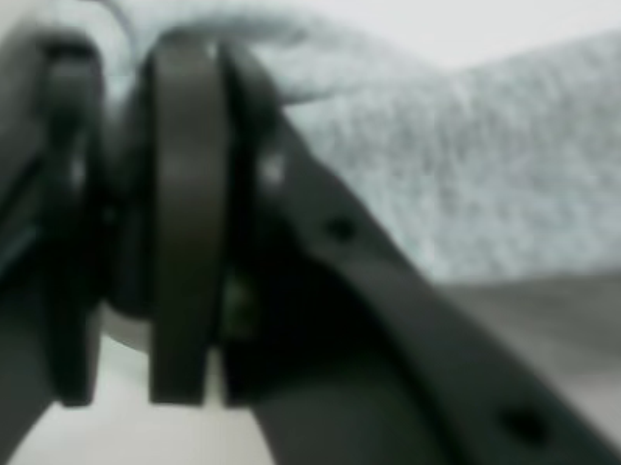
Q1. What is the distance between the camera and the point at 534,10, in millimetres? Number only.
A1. 483

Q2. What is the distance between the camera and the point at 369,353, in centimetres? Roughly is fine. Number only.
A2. 8

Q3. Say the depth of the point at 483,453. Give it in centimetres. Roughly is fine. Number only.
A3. 6

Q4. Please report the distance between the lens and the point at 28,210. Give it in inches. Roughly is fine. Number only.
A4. 3

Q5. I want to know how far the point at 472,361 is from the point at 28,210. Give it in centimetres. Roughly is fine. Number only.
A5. 5

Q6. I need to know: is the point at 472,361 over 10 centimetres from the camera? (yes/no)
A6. No.

